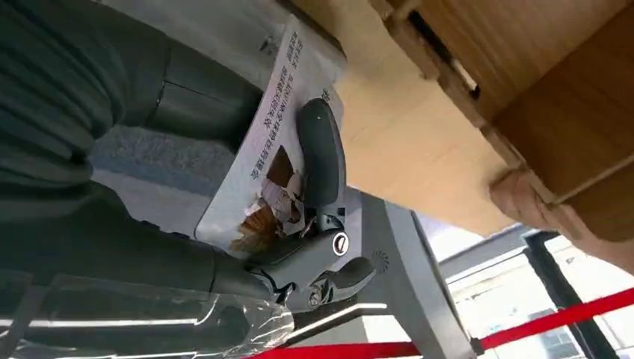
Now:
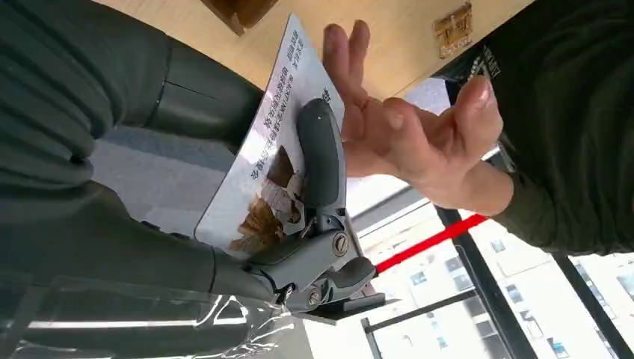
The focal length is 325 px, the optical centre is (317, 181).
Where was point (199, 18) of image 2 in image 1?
[404, 145]
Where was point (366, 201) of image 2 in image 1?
[447, 250]
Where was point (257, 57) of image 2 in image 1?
[445, 172]
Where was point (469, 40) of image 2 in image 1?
out of view
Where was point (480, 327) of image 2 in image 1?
out of view
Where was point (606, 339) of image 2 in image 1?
out of view
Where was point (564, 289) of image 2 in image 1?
out of view
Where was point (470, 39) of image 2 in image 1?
out of view
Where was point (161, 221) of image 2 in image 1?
hidden
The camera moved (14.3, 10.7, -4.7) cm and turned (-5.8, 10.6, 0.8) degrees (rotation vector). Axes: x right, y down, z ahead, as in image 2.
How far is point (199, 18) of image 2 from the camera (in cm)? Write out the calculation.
Match in image 1: (404, 145)
Lens distortion: small
Corrected for the turn = (404, 145) rotated by (5.8, -10.6, -0.8) degrees = (342, 112)
Disparity in x = 342 - 199 = 143 px
Pixels from centre = 342 - 317 = 25 px
Depth = (focal length * move right - pixels from centre * move ahead) / disparity = (325 * 14.3 - 25 * (-4.7)) / 143 = (4647.5 - (-117.5)) / 143 = 4765 / 143 = 33.3 cm
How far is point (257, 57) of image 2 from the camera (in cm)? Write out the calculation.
Match in image 1: (445, 172)
Lens distortion: small
Corrected for the turn = (445, 172) rotated by (5.8, -10.6, -0.8) degrees = (380, 139)
Disparity in x = 380 - 257 = 123 px
Pixels from centre = 380 - 317 = 63 px
Depth = (focal length * move right - pixels from centre * move ahead) / disparity = (325 * 14.3 - 63 * (-4.7)) / 123 = (4647.5 - (-296.1)) / 123 = 4943.6 / 123 = 40.2 cm
